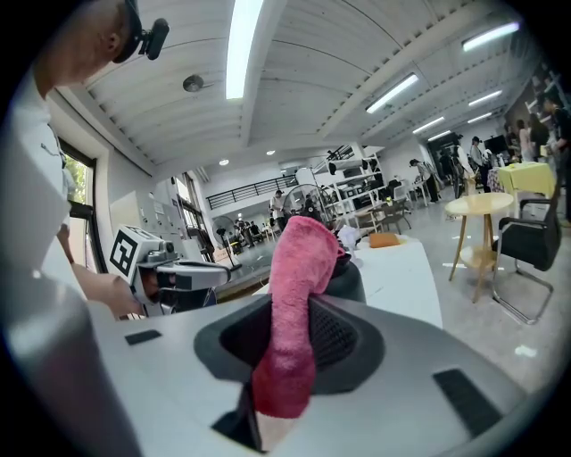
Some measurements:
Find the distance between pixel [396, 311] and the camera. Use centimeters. Approximately 25.0 cm
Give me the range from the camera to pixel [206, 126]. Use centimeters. Approximately 170.4 cm
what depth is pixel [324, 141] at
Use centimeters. Approximately 325.6 cm
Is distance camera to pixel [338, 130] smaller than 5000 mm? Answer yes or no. Yes
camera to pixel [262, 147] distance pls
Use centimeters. Approximately 265.0 cm
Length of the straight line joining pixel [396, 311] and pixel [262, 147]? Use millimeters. Approximately 3200 mm
